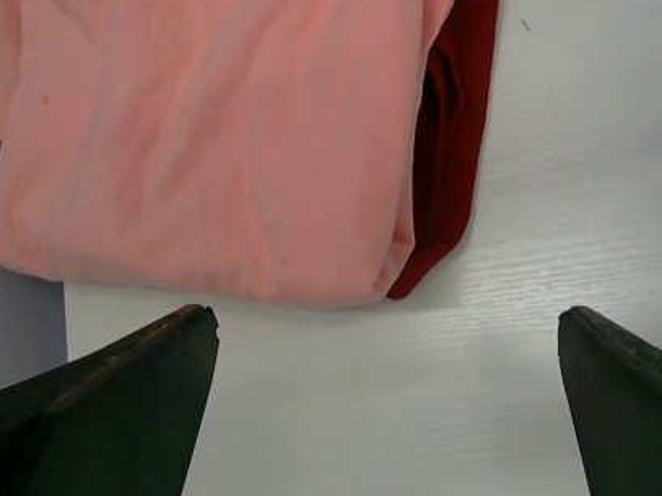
### Estimate the camera's range to the point at 503,78.
0.285 meters

### Estimate how far from the lens the point at 488,21 is.
0.284 meters

### How much farther into the scene does the point at 344,477 lie than the point at 126,462?
0.185 meters

### Need depth of the point at 601,195 from the camera.
0.261 meters

### Please report the distance between the lens and the point at 443,103.
0.272 meters

### Is distance camera to the point at 344,233 smaller than 0.31 meters?
yes

